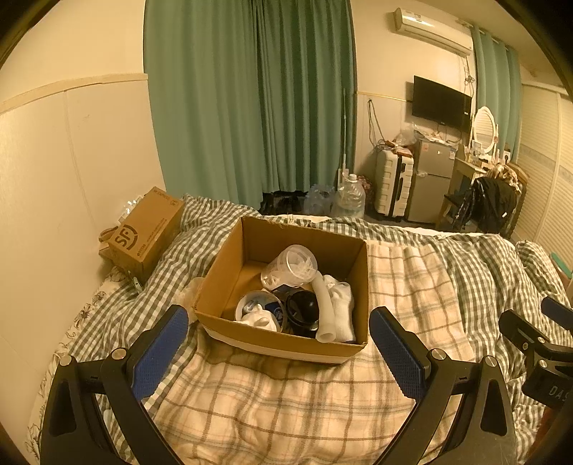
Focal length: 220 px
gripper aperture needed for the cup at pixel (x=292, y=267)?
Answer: 5.7 cm
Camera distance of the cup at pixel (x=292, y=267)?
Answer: 32.6 cm
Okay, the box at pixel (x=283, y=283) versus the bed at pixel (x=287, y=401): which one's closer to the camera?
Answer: the bed
